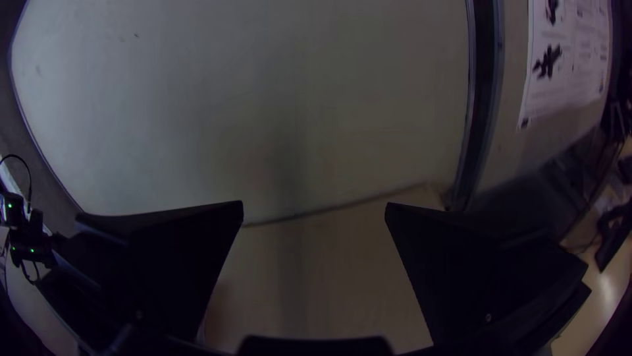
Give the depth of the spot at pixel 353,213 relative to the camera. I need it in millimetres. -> Estimated at 552 millimeters.
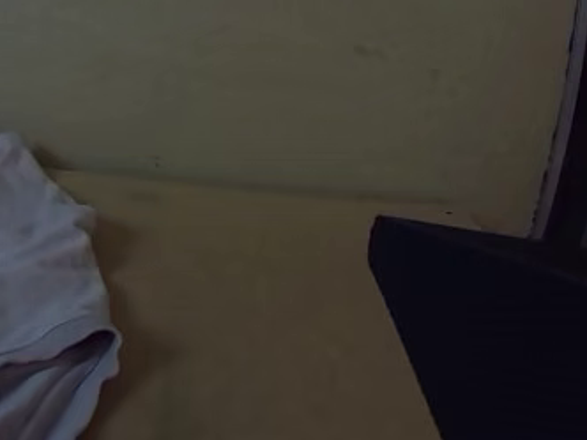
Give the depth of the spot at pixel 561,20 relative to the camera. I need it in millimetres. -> Estimated at 572 millimeters.
